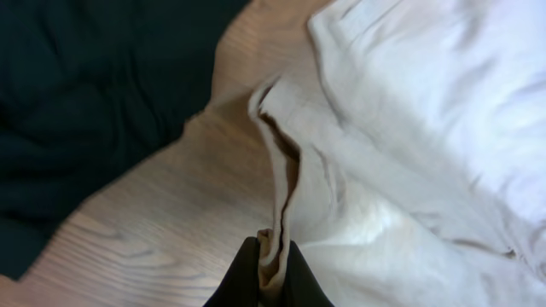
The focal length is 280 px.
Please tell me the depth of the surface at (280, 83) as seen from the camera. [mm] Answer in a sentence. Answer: It's 290 millimeters away.
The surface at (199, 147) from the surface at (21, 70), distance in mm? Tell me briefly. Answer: ~164 millimeters
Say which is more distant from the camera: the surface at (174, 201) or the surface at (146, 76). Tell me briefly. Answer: Looks like the surface at (174, 201).
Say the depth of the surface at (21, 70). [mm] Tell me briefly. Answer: Roughly 238 millimeters.
